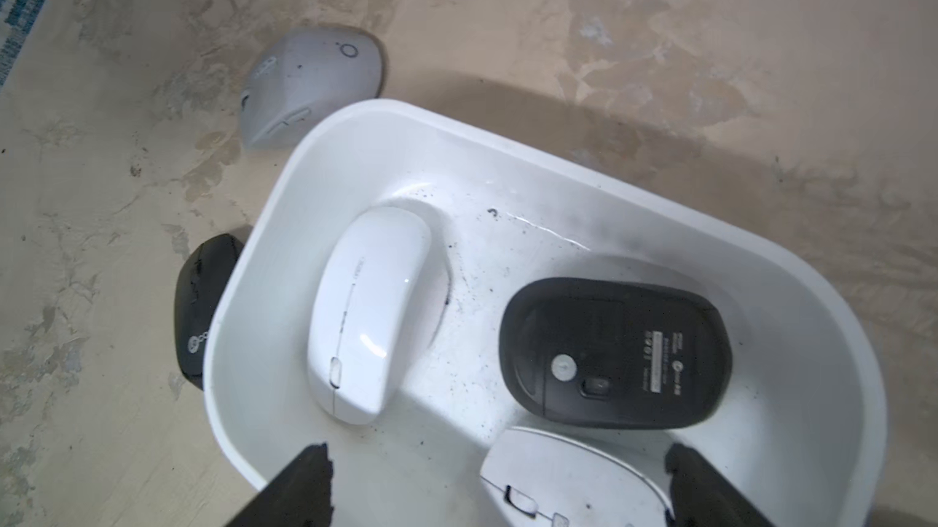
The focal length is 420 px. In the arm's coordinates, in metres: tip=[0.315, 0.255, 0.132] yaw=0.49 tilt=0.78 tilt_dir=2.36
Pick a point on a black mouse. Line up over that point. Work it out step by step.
Black mouse: pixel (204, 276)
Spot straight below the gripper: (559, 423)
Error right in the picture ≈ -0.220 m
Error up in the picture ≈ 0.070 m
Picture right, in the arm's axes = (cos(yaw), sin(yaw)) = (cos(0.49), sin(0.49)) = (0.882, 0.471)
Picture up, in the arm's axes = (-sin(yaw), cos(yaw)) = (-0.471, 0.882)
Move = error right × picture right + error up × picture up = -0.220 × (0.882, 0.471) + 0.070 × (-0.471, 0.882) = (-0.227, -0.042) m
Target = tip + move = (0.315, 0.255) + (-0.227, -0.042) = (0.088, 0.213) m
Length of the move = √((-0.227)² + (-0.042)²) = 0.231 m
Lined up before moving (within 0.02 m)? 0.231 ≥ 0.02, so no
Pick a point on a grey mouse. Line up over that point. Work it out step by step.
Grey mouse: pixel (318, 71)
Spot straight below the gripper: (559, 423)
Error right in the picture ≈ -0.140 m
Error up in the picture ≈ 0.184 m
Picture right, in the arm's axes = (cos(yaw), sin(yaw)) = (cos(0.49), sin(0.49)) = (0.882, 0.471)
Picture up, in the arm's axes = (-sin(yaw), cos(yaw)) = (-0.471, 0.882)
Move = error right × picture right + error up × picture up = -0.140 × (0.882, 0.471) + 0.184 × (-0.471, 0.882) = (-0.210, 0.096) m
Target = tip + move = (0.315, 0.255) + (-0.210, 0.096) = (0.105, 0.351) m
Length of the move = √((-0.210)² + 0.096²) = 0.231 m
Lined up before moving (within 0.02 m)? 0.231 ≥ 0.02, so no
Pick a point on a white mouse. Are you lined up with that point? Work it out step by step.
White mouse: pixel (384, 279)
Spot straight below the gripper: (559, 423)
Error right in the picture ≈ -0.086 m
Error up in the picture ≈ 0.062 m
Picture right, in the arm's axes = (cos(yaw), sin(yaw)) = (cos(0.49), sin(0.49)) = (0.882, 0.471)
Picture up, in the arm's axes = (-sin(yaw), cos(yaw)) = (-0.471, 0.882)
Move = error right × picture right + error up × picture up = -0.086 × (0.882, 0.471) + 0.062 × (-0.471, 0.882) = (-0.105, 0.014) m
Target = tip + move = (0.315, 0.255) + (-0.105, 0.014) = (0.210, 0.269) m
Length of the move = √((-0.105)² + 0.014²) = 0.106 m
Lined up (within 0.02 m)? 0.106 ≥ 0.02, so no
